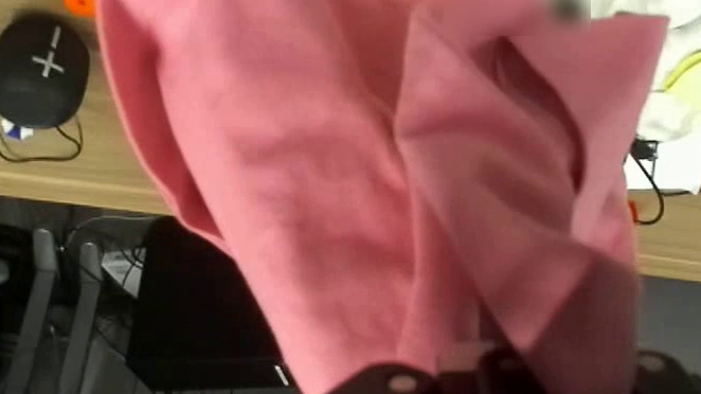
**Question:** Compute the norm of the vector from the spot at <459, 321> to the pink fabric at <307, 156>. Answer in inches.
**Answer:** 1.9 inches

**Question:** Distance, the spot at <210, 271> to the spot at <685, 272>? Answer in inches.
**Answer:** 60.6 inches

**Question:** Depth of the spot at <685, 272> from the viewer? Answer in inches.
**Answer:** 50.8 inches

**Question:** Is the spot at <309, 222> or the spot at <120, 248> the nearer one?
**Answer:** The spot at <309, 222>

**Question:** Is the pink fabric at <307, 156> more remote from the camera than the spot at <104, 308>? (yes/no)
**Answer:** No

